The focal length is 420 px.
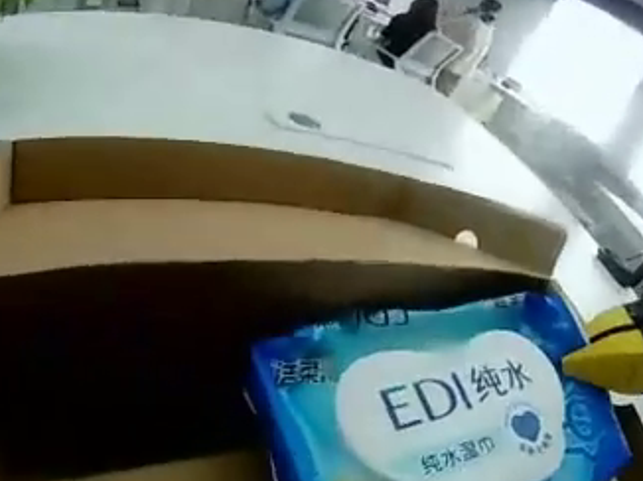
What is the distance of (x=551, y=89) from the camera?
4.113 meters

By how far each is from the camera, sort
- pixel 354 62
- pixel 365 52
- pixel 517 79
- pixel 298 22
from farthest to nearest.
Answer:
pixel 517 79, pixel 365 52, pixel 298 22, pixel 354 62

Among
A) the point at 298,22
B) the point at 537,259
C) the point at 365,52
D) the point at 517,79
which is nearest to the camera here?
the point at 537,259

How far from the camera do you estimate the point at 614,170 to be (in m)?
3.620

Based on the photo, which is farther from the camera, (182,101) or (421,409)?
(182,101)

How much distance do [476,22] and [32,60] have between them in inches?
122.87

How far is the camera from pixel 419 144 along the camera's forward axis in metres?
0.626

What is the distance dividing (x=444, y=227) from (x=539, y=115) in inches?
168.84

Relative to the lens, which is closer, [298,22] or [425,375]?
[425,375]

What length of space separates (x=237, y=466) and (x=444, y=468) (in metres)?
0.088

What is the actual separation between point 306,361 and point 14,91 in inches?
17.64

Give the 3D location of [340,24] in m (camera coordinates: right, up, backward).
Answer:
(0.123, 1.441, -2.468)

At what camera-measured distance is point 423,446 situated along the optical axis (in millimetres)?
131

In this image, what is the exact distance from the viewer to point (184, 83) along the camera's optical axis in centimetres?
47.6

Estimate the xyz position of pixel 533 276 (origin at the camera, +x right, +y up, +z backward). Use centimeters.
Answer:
(12.0, -1.5, -21.4)

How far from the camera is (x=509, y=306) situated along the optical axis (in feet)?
0.641

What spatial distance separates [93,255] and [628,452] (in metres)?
0.238

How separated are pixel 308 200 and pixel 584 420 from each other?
231 mm

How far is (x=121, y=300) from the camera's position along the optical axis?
0.112 metres

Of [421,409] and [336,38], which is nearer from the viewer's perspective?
[421,409]

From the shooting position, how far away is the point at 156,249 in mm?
127

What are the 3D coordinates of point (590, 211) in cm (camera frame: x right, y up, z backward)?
(173.9, 30.4, -232.8)

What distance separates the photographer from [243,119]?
442mm
